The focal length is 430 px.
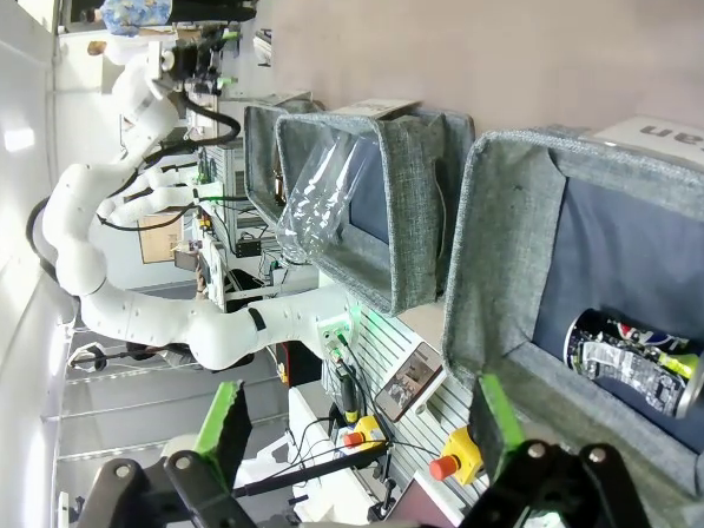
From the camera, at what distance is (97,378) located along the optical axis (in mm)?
3827

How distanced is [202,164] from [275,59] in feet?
5.855

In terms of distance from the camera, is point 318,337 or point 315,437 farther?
point 315,437

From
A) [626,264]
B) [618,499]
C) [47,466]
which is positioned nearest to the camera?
[618,499]

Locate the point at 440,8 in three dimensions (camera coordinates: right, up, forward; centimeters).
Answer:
(10.1, 29.3, 42.0)

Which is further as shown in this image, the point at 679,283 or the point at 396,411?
the point at 396,411

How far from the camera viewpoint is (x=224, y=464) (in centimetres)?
10.6

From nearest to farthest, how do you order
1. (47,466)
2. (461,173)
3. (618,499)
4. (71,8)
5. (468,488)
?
1. (618,499)
2. (461,173)
3. (468,488)
4. (47,466)
5. (71,8)

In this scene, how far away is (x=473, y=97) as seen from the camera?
0.408 meters

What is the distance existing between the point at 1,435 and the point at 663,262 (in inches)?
144.65

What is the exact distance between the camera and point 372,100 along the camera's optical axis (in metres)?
0.551

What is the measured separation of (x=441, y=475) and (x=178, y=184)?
86.46 inches

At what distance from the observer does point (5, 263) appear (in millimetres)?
2768

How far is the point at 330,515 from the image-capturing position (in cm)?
106.0

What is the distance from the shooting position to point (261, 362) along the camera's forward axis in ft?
13.601

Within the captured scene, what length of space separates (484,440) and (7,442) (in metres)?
3.661

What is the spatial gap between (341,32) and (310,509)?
1.315 m

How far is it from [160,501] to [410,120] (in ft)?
1.336

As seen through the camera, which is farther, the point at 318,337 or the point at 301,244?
the point at 318,337

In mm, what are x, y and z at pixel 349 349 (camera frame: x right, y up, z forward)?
(-6, -209, 1027)

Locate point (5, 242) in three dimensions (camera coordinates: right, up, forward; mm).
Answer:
(-3018, 195, 2826)

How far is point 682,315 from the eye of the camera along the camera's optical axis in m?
0.239

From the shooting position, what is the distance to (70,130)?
4538 millimetres
